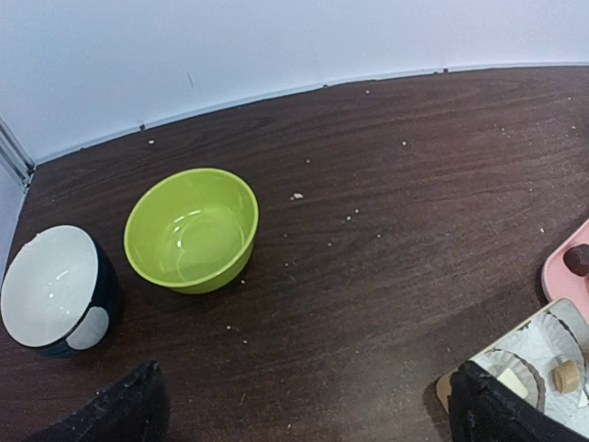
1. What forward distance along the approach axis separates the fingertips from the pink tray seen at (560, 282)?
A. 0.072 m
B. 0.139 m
B.
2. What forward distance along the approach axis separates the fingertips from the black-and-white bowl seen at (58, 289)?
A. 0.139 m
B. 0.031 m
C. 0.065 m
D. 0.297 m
A.
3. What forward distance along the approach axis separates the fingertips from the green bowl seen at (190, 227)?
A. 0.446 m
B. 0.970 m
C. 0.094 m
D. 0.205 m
D.
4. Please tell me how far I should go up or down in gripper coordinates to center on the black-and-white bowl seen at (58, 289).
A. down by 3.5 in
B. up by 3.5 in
A.
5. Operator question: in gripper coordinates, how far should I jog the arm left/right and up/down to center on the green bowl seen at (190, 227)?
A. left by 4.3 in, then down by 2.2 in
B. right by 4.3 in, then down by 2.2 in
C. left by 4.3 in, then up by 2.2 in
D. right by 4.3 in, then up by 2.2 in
A.
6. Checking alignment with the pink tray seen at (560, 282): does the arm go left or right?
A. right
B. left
A.
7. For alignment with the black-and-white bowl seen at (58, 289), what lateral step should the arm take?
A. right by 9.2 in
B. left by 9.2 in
B.
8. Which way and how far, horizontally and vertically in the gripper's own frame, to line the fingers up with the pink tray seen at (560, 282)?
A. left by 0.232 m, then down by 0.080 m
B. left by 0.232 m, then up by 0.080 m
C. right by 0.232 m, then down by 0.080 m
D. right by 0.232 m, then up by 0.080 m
C.
